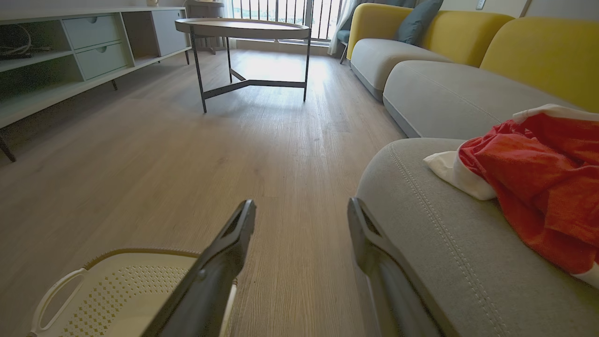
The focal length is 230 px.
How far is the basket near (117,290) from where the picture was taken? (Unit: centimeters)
Estimated at 48.1 centimeters.
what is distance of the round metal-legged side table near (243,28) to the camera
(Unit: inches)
Looks like 45.9 inches.
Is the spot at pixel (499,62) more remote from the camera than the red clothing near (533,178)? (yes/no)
yes
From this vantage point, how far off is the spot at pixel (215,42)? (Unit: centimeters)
About 315.4 centimeters.
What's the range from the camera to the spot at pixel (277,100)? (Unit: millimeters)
1714 millimeters or so.
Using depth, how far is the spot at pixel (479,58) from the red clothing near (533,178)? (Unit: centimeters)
~183.0 centimeters
